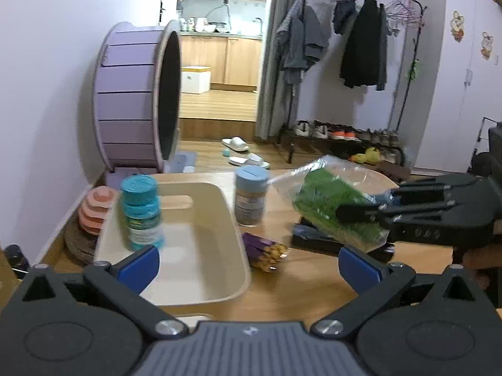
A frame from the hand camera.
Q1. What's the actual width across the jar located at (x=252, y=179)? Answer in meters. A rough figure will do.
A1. 0.04

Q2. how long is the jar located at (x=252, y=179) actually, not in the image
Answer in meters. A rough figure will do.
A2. 0.09

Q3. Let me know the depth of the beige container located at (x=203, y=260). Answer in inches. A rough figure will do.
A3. 13

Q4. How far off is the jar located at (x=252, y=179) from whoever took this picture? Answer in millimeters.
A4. 374

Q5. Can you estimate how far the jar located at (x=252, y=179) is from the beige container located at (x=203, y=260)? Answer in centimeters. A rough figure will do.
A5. 13

